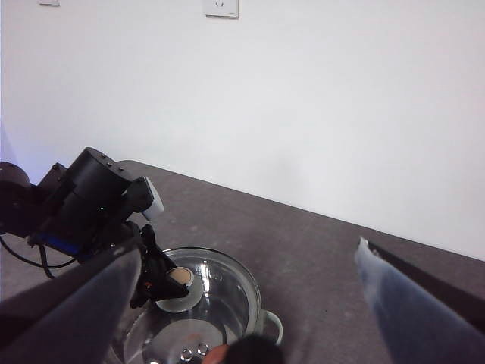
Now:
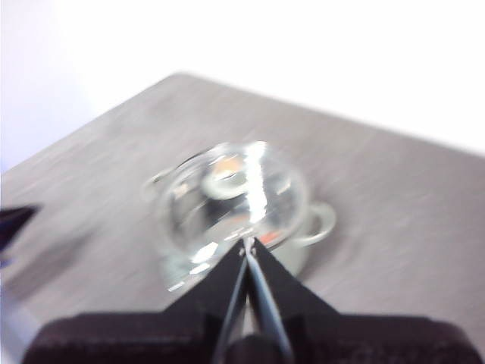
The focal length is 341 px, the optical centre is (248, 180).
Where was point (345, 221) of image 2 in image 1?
[295, 317]
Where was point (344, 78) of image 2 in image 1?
[281, 171]
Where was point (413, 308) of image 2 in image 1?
out of view
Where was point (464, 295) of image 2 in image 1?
out of view
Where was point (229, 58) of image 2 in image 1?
[173, 151]
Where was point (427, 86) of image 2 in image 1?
[354, 179]
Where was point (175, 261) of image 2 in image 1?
out of view
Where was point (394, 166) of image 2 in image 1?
[334, 254]
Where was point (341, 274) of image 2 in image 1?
out of view
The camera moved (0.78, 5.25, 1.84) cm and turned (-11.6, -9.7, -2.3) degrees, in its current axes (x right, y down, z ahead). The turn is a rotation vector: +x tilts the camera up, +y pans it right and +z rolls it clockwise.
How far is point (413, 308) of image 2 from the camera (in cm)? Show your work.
Match in image 1: out of view, so can't triangulate
Estimated depth: about 51.2 cm
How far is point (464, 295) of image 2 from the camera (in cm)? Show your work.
Match in image 1: out of view, so can't triangulate
Estimated depth: about 52.0 cm
